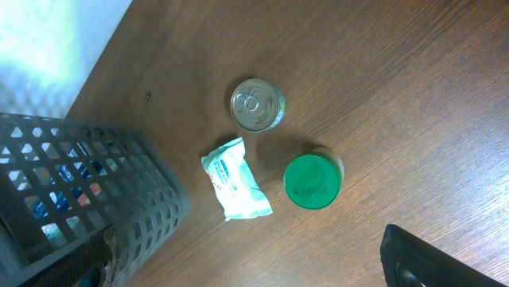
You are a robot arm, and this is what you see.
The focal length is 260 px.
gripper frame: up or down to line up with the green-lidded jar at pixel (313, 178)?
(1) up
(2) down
2
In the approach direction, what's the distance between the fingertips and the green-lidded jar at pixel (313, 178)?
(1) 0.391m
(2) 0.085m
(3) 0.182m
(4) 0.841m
3
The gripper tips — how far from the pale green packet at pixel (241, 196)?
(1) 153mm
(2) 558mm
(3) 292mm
3
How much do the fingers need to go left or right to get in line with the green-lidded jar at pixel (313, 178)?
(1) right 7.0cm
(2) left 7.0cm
1
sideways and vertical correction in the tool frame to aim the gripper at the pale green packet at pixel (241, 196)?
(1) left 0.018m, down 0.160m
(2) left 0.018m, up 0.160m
1
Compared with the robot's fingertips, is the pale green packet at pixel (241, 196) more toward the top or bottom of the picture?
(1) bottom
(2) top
2
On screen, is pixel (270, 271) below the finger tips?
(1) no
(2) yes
2
